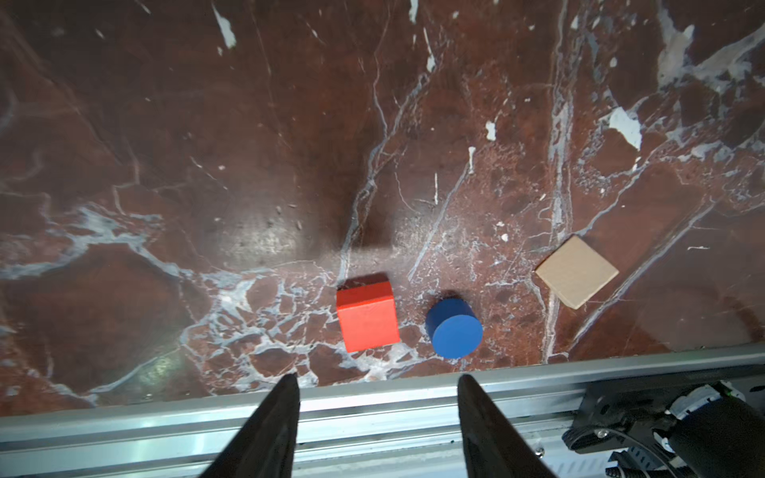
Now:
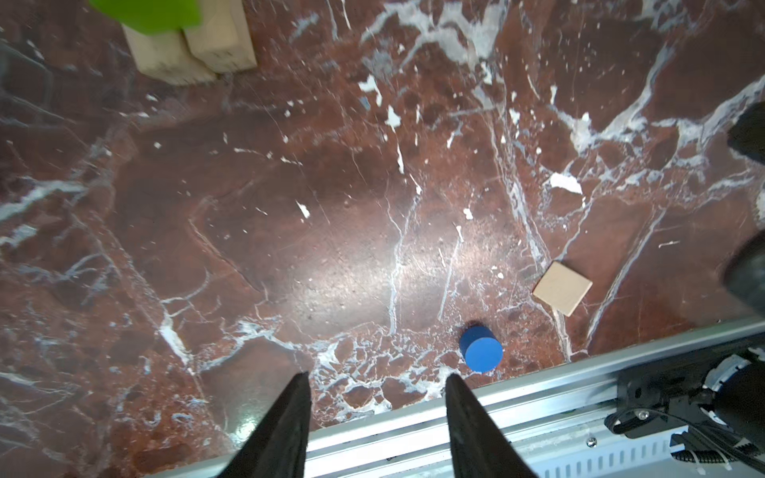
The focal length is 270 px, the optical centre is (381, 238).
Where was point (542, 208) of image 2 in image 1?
[586, 156]
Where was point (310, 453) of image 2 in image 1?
[189, 426]
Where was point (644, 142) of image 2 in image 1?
[735, 100]
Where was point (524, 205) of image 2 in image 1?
[567, 144]
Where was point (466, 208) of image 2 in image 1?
[491, 121]
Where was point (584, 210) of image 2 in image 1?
[632, 175]
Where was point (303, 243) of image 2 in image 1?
[217, 96]
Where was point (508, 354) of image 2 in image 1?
[482, 341]
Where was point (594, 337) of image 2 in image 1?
[581, 340]
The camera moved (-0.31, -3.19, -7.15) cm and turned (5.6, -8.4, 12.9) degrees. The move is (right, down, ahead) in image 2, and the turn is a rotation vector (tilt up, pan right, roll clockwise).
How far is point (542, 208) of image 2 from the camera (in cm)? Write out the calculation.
Match in image 1: (586, 156)
Lens distortion: small
Corrected for the turn = (586, 156) rotated by (-5.6, 8.4, -12.9) degrees = (623, 124)
Disparity in y = 124 - 208 = -84 px
Pixels from centre = 124 - 238 = -114 px
Depth = (focal length * move down - pixels from centre * move ahead) / disparity = (270 * (-3.19) - (-114) * (-7.15)) / (-84) = (-861.3 - 815.1) / (-84) = -1676.4 / (-84) = 20.0 cm
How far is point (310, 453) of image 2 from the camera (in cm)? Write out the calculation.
Match in image 1: (189, 426)
Lens distortion: small, but non-square pixels can throw off triangulation
Depth by eye: about 24.6 cm
